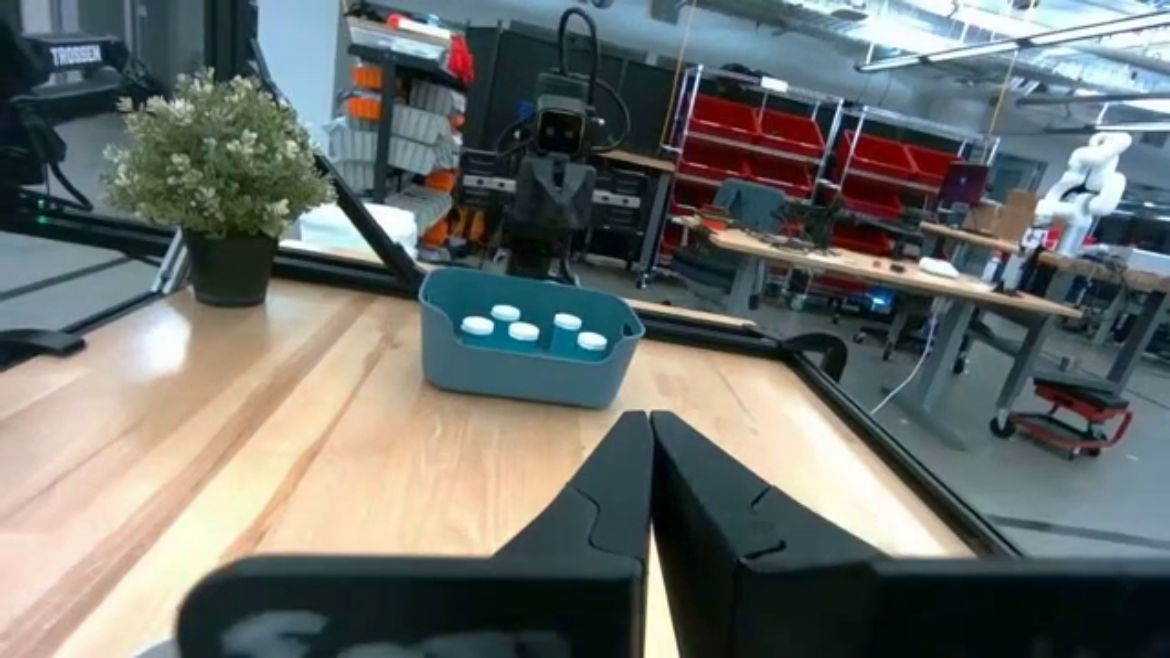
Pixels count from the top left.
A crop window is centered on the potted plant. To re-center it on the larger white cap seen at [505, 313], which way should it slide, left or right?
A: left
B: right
B
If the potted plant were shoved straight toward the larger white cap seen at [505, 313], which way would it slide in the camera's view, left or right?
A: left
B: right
B
